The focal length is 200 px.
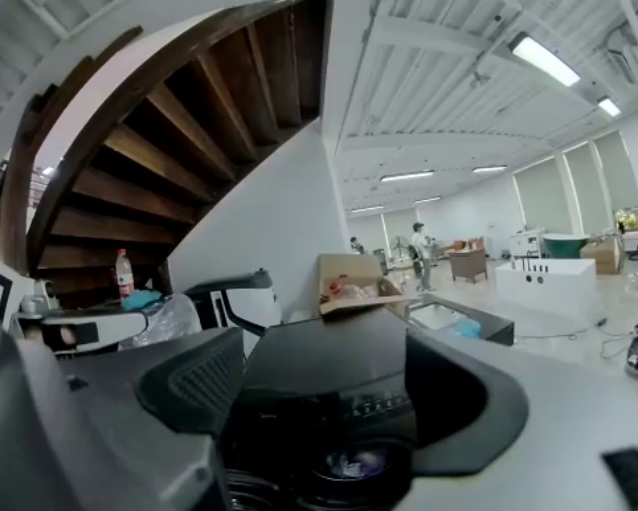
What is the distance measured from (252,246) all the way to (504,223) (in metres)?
5.740

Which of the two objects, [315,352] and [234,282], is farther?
[234,282]

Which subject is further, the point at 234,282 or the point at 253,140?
the point at 253,140

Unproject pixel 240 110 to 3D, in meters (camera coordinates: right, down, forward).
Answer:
(-0.564, -1.006, 1.142)

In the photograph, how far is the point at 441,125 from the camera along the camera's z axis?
7.363 feet

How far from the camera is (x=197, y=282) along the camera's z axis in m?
1.766

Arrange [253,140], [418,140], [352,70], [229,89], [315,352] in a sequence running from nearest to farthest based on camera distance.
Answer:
[315,352]
[229,89]
[352,70]
[253,140]
[418,140]

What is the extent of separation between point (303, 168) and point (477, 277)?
182.84 inches

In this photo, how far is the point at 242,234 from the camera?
5.829ft

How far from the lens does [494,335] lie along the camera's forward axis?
0.827 meters

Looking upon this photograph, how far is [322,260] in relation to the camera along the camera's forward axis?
182.5 centimetres

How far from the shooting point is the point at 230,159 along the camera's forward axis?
155.0cm

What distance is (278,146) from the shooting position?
170.5cm

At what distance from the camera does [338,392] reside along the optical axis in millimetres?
426

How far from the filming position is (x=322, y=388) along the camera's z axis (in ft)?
1.449

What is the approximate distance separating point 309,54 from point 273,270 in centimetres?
178.6

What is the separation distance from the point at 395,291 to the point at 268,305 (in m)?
0.910

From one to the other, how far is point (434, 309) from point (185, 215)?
7.308ft

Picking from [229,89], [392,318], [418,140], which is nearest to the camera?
[392,318]

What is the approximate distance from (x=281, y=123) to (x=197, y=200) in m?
1.039

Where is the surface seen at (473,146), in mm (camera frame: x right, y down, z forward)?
(2890, -1974, 2826)

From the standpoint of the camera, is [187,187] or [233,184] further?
[233,184]

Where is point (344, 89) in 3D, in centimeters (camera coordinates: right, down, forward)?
(19.9, -128.9, 124.6)
